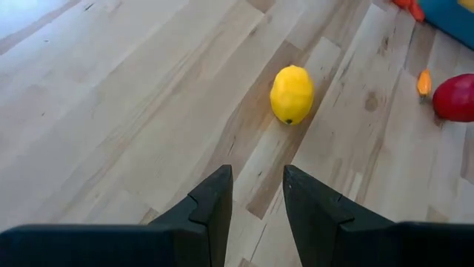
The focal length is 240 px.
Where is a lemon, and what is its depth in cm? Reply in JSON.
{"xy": [292, 93], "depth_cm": 25.2}
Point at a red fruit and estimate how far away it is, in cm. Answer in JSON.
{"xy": [453, 96], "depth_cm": 32.5}
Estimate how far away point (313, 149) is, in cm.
28.8
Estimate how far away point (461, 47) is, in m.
0.44
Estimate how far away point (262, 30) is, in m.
0.33
